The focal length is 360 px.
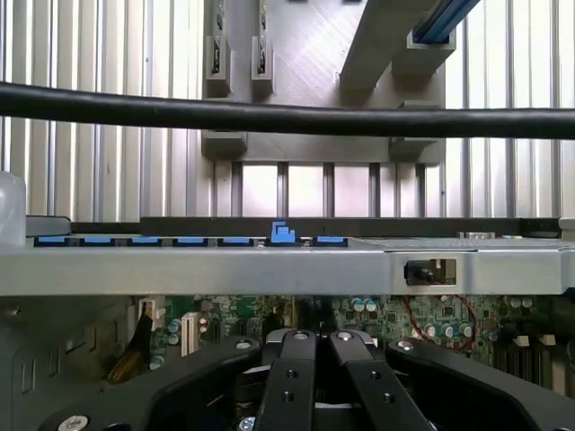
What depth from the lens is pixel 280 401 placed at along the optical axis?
0.251 ft

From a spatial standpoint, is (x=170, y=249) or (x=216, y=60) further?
(x=216, y=60)

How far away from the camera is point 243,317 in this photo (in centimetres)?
28.3

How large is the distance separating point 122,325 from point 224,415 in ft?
0.60

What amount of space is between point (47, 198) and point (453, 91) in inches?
14.35

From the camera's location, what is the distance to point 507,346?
27.2 centimetres

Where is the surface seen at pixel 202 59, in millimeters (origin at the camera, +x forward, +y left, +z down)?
(305, 73, -139)

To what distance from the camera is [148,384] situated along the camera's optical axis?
8.5 centimetres

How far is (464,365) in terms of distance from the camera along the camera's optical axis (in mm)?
95

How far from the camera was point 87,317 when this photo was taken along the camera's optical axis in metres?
0.21

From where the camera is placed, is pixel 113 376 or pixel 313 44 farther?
pixel 313 44

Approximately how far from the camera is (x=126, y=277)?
13.0 cm

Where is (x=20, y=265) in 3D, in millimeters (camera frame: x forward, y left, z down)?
(130, 99, 17)

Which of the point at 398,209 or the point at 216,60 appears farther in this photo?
the point at 398,209

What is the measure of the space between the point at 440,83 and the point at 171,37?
0.779ft

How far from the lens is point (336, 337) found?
0.12 m

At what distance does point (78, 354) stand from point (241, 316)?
0.12 metres
